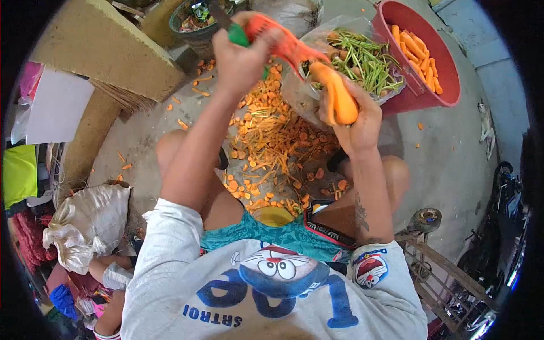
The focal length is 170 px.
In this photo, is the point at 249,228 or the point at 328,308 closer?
the point at 328,308

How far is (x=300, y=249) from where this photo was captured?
41.4 cm

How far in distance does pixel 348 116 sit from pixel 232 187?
715 millimetres

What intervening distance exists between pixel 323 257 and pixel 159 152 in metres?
0.457

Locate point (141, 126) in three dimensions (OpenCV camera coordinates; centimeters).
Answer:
(-75.9, -27.5, 80.3)

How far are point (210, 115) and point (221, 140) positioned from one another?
51mm

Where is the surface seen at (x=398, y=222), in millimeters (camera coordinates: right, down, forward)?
(886, 343, 917)

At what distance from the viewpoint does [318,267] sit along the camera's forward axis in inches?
10.16

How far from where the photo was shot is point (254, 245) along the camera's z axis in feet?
1.232

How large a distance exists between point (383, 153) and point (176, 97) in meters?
1.183

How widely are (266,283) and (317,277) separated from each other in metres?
0.091

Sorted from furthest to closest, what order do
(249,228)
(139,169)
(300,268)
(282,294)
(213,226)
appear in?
(139,169) → (249,228) → (213,226) → (300,268) → (282,294)

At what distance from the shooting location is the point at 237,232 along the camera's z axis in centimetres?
41.6

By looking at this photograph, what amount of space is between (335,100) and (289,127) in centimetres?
61.8

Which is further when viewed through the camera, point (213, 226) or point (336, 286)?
point (213, 226)

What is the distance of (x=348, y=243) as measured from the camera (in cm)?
37.2

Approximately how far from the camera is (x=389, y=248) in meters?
0.257

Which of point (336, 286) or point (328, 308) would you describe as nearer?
point (328, 308)

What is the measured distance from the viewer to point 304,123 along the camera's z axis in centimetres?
81.4

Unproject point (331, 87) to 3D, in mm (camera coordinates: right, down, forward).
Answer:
(82, -112, 200)

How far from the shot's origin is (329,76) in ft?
0.660

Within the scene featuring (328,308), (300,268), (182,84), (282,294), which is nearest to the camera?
(328,308)

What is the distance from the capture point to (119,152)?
83.4 cm
